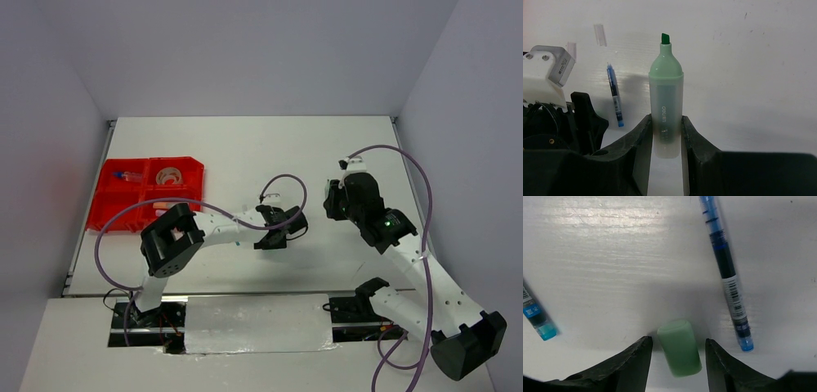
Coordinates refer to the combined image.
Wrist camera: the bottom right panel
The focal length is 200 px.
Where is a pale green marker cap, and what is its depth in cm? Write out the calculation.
Pixel: (679, 347)
Edges: (671, 322), (687, 376)
Apparent span = sqrt((687 - 671)^2 + (376 - 322)^2) = 56 px
Physical span ≈ 4.0 cm
Distance from the camera = focal length * physical span / apparent span = 200 * 4.0 / 56 = 14.3 cm
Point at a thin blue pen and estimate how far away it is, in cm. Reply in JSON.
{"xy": [726, 272], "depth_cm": 12.5}
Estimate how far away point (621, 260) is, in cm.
12.7
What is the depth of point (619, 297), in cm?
13.7
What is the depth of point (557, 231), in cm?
12.1
